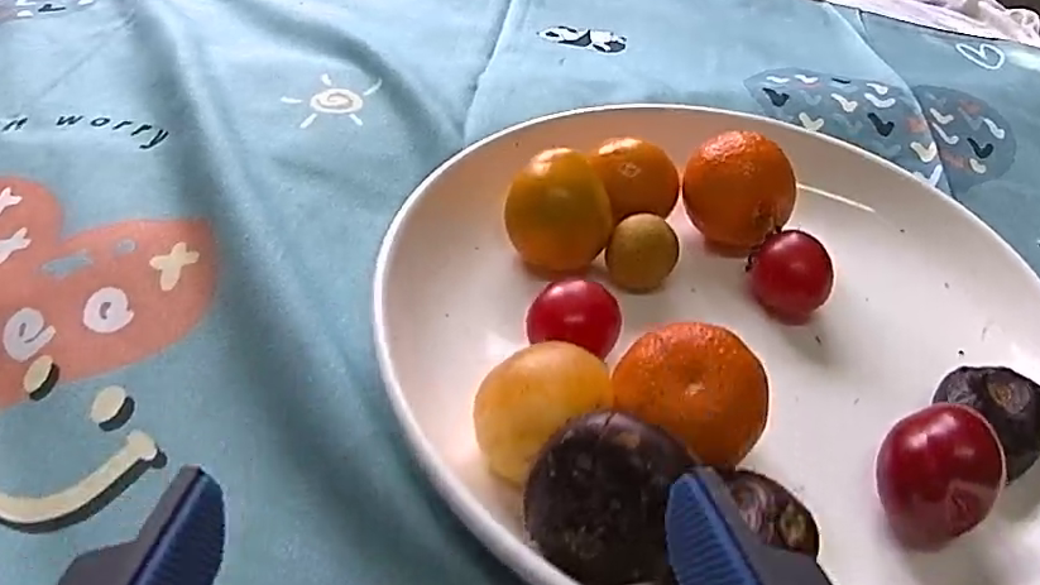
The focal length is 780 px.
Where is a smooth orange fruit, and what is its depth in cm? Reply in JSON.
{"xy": [642, 182], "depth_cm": 27.9}
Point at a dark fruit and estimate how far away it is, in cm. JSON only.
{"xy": [1021, 411], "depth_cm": 19.4}
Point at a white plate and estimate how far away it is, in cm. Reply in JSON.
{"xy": [930, 297], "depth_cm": 27.1}
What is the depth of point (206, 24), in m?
0.429
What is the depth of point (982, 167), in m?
0.333
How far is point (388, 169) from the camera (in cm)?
31.7
